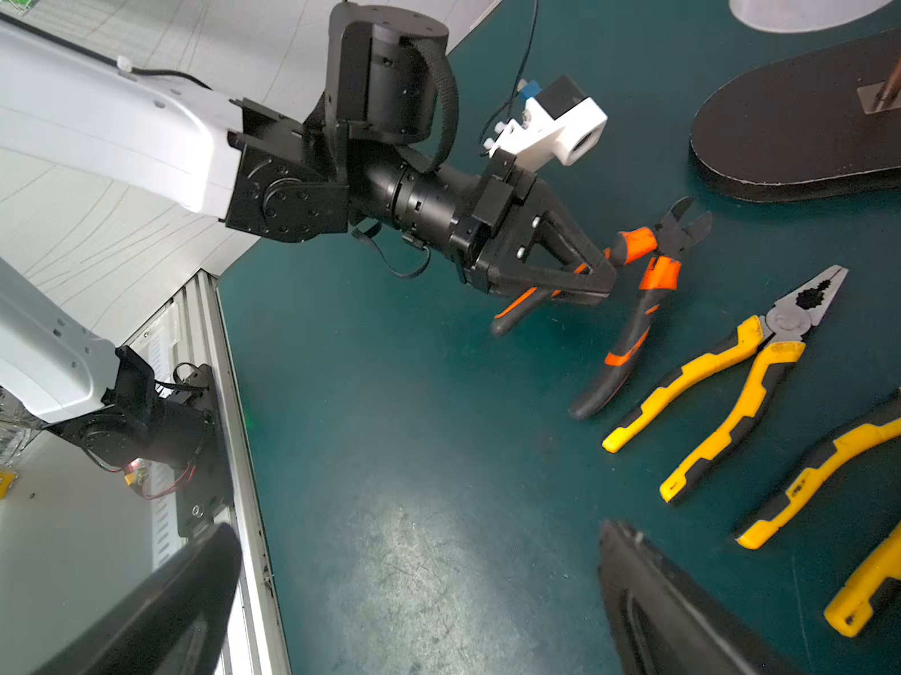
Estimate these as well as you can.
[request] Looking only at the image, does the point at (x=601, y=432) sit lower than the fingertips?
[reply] No.
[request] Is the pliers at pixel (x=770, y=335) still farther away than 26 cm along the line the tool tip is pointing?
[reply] No.
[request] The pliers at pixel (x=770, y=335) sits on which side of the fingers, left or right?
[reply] right
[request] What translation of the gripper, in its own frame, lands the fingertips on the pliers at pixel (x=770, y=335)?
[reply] 23.0 cm right, 2.2 cm down, 15.8 cm forward.
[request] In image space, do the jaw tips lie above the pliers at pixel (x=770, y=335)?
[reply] No.
